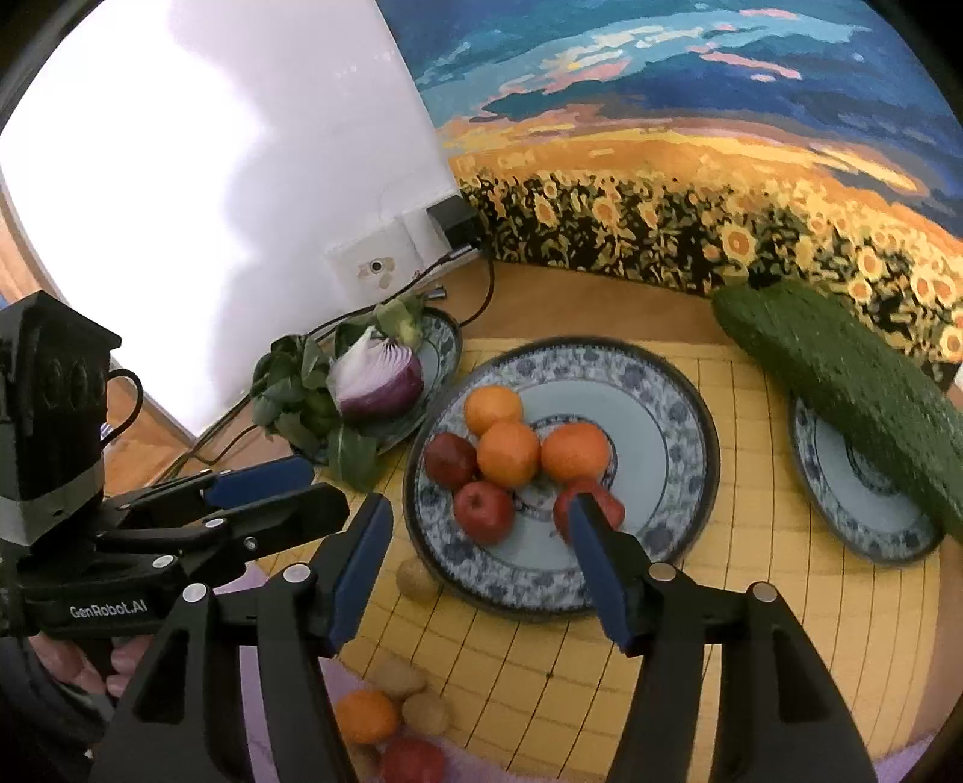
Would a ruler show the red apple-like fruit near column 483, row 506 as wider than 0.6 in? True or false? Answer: True.
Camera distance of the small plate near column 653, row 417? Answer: 7.7 in.
